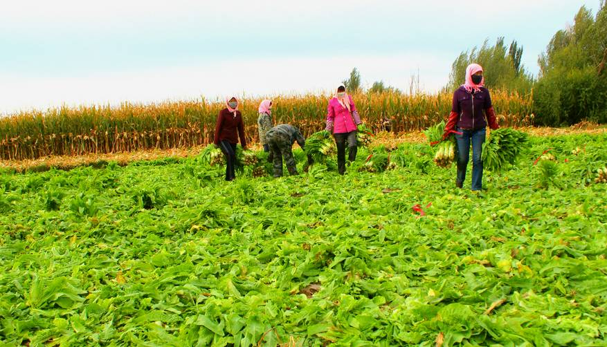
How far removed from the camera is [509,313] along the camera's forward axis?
2887 millimetres

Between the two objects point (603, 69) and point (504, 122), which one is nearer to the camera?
point (504, 122)

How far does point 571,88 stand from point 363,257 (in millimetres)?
22661

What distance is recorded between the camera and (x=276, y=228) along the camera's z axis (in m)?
5.39

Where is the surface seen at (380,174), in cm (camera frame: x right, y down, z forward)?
(141, 2, 891)

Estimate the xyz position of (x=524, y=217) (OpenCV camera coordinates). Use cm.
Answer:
(228, 45, 502)

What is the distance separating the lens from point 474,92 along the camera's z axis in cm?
638

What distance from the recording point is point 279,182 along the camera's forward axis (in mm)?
8375

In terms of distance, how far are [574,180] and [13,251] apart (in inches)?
287

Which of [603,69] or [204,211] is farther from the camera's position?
[603,69]

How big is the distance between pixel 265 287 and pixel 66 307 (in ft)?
5.09

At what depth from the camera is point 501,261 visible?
11.7ft

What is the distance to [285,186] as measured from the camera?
25.9 ft

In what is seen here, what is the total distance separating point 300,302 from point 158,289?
123 centimetres

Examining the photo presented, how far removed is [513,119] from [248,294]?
65.8 feet

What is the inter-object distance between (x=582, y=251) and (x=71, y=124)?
18218mm

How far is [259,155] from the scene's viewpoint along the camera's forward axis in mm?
9438

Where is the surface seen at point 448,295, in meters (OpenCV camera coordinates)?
(0.93, 0.78, 3.10)

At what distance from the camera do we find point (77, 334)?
130 inches

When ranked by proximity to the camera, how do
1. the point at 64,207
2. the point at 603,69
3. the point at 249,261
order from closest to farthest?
the point at 249,261, the point at 64,207, the point at 603,69

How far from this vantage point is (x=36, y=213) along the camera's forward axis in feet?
22.7

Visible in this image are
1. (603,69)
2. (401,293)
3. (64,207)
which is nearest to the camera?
(401,293)
